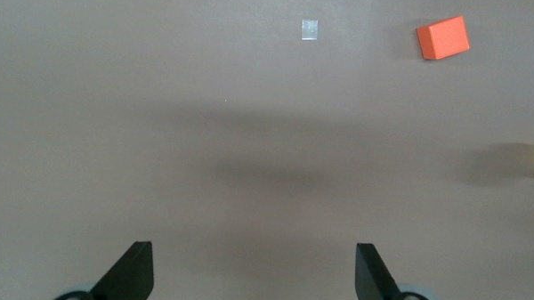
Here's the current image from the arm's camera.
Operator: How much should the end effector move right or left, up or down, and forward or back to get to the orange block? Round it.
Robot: 25 cm right, 15 cm up and 34 cm forward to get there.
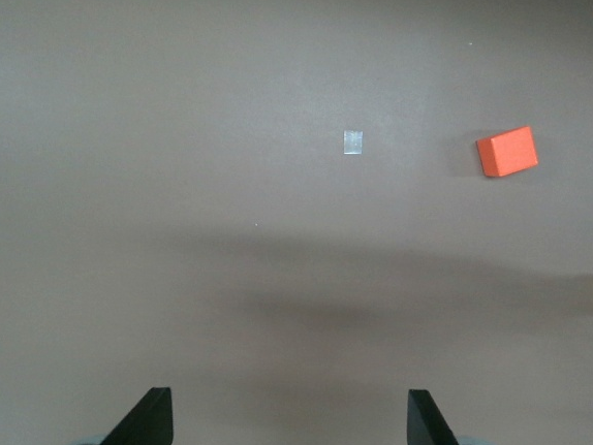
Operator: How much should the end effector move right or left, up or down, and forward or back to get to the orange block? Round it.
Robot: 24 cm right, 15 cm up and 34 cm forward to get there.
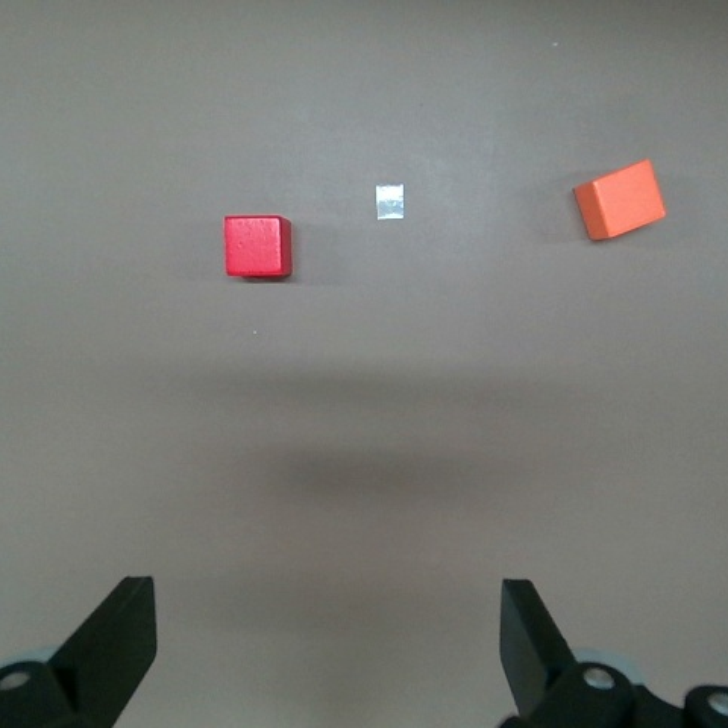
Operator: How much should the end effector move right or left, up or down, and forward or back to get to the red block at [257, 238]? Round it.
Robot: 8 cm left, 14 cm up and 35 cm forward to get there.
